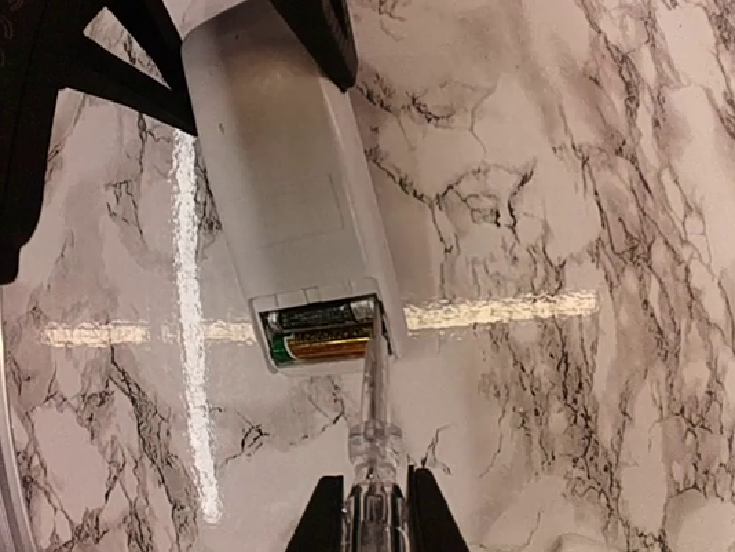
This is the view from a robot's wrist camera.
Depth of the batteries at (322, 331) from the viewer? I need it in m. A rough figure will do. Somewhere near 0.16 meters.
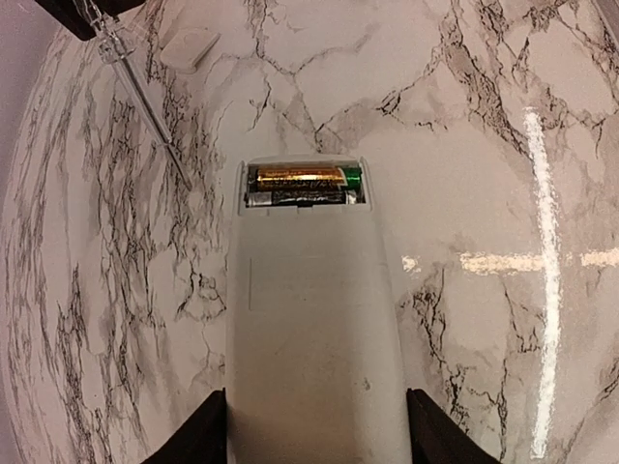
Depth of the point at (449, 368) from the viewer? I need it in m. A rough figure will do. Somewhere near 0.12 meters.
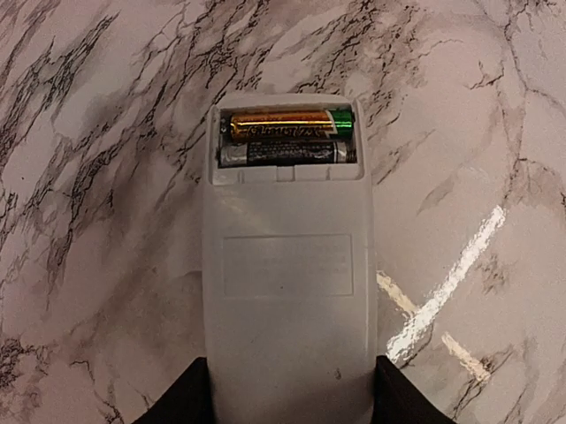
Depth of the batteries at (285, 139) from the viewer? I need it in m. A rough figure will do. Somewhere near 0.10 meters.
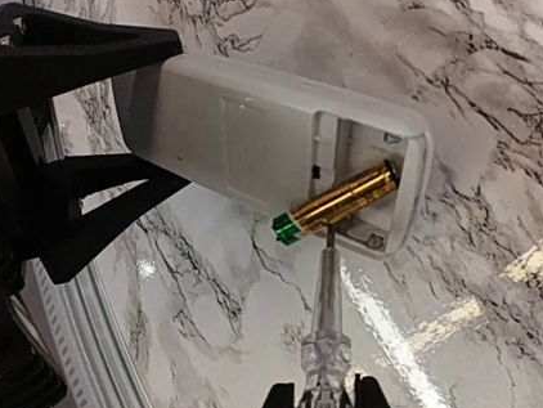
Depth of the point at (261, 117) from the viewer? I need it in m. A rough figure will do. Somewhere near 0.14 meters.
